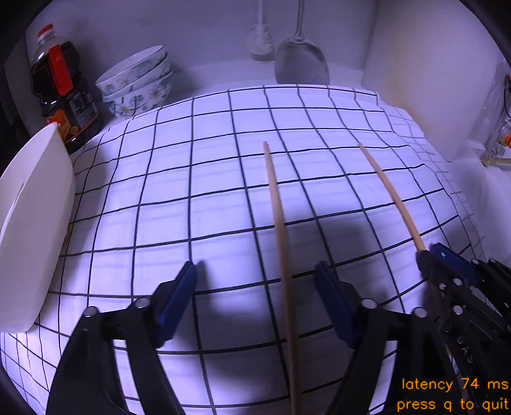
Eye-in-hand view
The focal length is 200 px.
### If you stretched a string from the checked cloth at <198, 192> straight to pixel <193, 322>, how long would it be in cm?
It comes to 10 centimetres.

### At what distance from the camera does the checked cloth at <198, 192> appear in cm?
Looks like 16 centimetres.

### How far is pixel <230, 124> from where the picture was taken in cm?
Depth: 21 centimetres.

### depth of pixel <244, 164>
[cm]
It's about 18 centimetres away.

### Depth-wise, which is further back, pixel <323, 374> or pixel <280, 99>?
Probably pixel <280, 99>.

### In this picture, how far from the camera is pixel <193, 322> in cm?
It's roughly 10 centimetres from the lens.

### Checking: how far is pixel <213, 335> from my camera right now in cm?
Looks like 10 centimetres.

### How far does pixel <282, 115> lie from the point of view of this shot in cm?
The depth is 22 centimetres.

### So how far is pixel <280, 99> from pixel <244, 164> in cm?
Looks like 12 centimetres.

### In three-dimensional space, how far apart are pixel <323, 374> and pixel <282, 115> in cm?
Around 25 centimetres.

